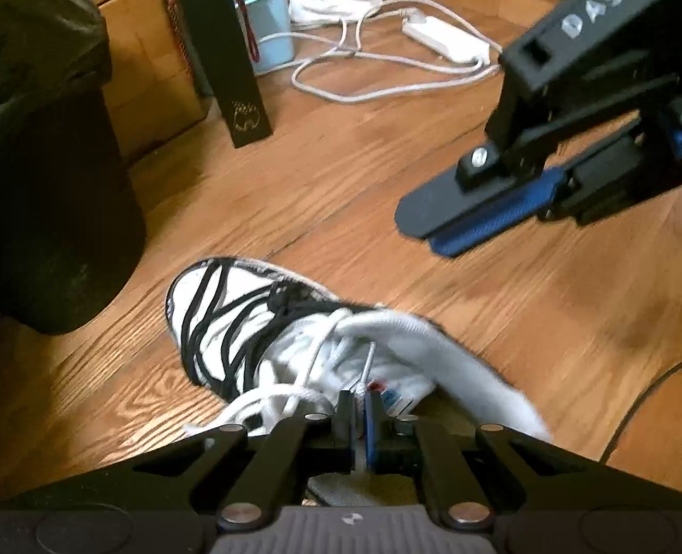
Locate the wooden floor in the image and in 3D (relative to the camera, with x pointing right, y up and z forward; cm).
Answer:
(545, 311), at (15.3, -2.4, 26.5)

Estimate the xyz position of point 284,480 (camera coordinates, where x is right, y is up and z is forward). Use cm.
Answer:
(-1.1, -3.9, 6.8)

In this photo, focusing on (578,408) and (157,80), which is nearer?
(578,408)

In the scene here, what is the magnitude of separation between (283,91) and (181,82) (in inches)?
5.99

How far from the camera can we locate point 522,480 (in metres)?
0.062

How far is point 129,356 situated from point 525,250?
34.6cm

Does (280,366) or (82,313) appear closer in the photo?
(280,366)

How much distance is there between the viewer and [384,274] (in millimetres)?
306

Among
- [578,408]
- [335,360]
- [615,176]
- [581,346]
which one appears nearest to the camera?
[615,176]

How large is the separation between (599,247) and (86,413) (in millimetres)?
469

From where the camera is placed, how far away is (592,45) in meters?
0.064

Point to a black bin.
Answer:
[33, 165]

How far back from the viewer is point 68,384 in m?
0.284

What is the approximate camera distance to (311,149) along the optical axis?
0.424 m

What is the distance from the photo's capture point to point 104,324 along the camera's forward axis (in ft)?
1.043

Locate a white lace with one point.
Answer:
(368, 368)

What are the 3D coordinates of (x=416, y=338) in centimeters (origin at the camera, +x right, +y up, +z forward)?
(3.1, -2.5, 15.7)

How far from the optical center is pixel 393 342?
0.161 m

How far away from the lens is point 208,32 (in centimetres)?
32.8

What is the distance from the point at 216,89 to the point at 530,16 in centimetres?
69.1
